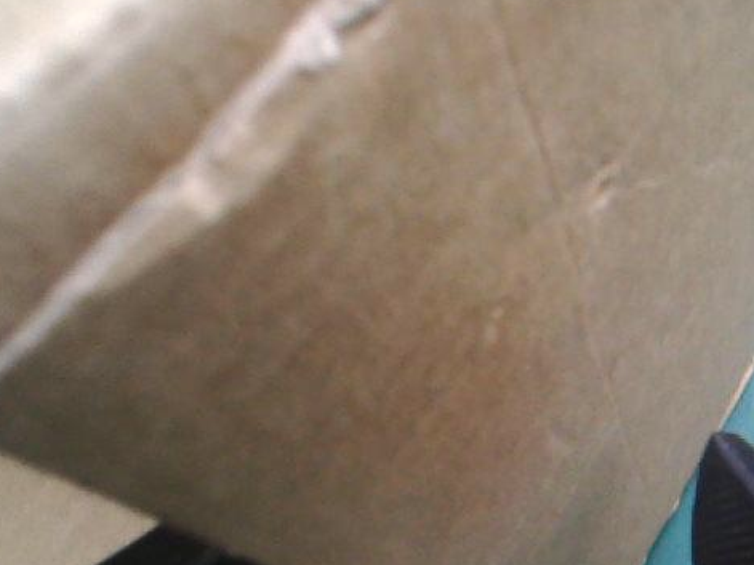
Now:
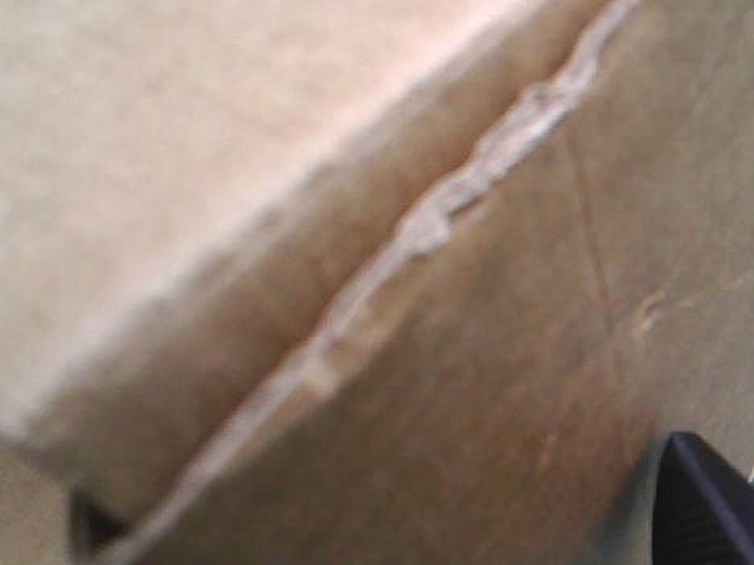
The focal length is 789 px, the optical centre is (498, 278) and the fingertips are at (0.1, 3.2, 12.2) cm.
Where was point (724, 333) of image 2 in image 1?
[696, 225]
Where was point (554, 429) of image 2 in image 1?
[500, 302]
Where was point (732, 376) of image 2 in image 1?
[708, 276]
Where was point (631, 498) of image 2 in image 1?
[599, 394]
